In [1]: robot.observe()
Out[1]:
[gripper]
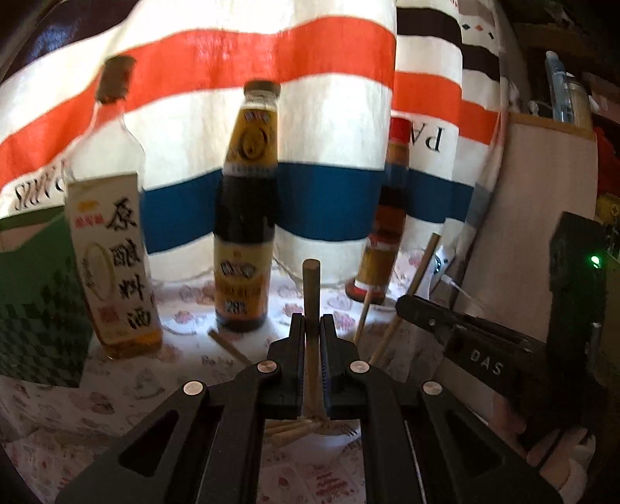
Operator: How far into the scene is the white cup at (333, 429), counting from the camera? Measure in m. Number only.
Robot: 0.184
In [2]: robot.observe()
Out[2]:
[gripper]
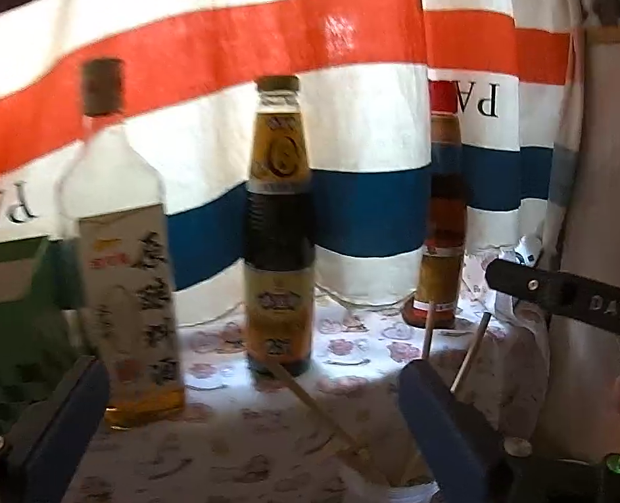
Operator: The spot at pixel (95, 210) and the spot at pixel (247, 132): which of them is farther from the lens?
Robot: spot at pixel (247, 132)
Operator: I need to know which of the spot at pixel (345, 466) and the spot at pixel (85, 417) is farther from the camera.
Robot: spot at pixel (345, 466)
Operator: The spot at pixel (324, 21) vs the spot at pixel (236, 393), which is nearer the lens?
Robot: spot at pixel (324, 21)
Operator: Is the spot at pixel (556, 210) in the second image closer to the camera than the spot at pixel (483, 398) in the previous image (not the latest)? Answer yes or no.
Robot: No.
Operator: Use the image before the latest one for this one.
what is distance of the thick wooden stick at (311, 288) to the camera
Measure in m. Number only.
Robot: 0.108
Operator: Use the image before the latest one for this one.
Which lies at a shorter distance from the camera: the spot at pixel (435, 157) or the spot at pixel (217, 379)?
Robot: spot at pixel (217, 379)
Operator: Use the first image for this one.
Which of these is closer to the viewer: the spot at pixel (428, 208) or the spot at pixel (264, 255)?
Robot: spot at pixel (264, 255)
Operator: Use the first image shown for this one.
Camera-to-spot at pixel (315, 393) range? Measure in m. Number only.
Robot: 0.138
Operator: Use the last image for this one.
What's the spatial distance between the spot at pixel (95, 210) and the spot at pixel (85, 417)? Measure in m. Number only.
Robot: 0.157
